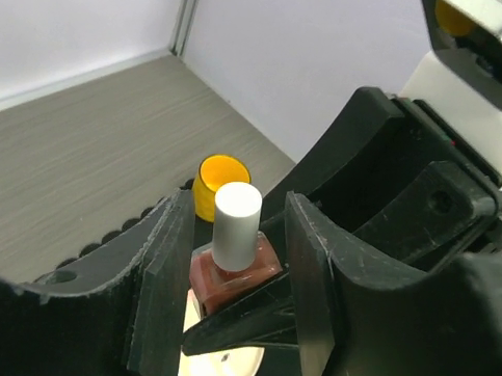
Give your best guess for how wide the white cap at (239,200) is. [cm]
1.4 centimeters
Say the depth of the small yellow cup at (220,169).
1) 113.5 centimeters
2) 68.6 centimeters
2)
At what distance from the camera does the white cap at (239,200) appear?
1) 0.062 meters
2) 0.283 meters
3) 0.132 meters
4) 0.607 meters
3)
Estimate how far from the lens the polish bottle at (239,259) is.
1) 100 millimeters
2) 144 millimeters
2)
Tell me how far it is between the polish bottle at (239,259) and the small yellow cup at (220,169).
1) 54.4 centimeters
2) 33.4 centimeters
1)
